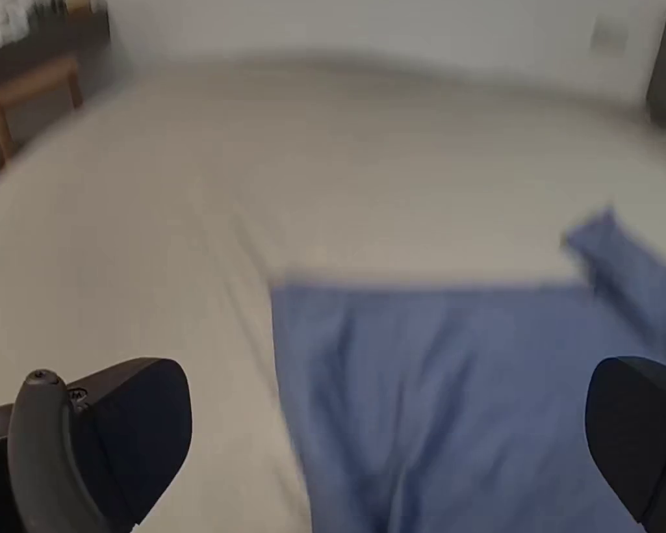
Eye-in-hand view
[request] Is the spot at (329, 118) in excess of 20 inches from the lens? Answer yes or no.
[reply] Yes
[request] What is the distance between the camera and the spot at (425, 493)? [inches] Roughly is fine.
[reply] Somewhere near 11 inches.
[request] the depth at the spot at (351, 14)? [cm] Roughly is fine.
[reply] It's roughly 105 centimeters from the lens.
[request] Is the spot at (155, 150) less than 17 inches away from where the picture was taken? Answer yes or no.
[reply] No
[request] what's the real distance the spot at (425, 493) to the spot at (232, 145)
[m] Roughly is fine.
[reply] Approximately 0.68 meters.
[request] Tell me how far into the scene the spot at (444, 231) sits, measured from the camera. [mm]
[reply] 534 millimeters or so.
